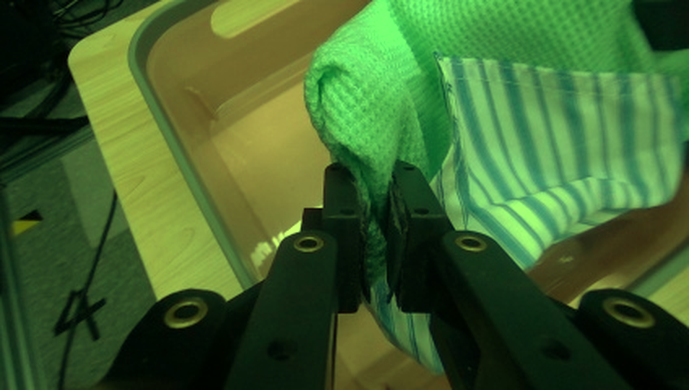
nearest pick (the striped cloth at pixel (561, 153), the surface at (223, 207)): striped cloth at pixel (561, 153)
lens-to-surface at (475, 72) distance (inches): 5
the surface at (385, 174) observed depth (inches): 4
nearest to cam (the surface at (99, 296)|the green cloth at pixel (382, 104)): green cloth at pixel (382, 104)
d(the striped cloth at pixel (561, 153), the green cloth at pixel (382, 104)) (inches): 3
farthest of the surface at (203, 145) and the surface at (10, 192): surface at (10, 192)
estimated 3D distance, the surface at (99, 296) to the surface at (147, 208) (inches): 35
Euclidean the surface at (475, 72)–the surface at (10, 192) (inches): 58
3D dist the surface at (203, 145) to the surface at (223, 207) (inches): 3
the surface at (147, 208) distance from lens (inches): 10
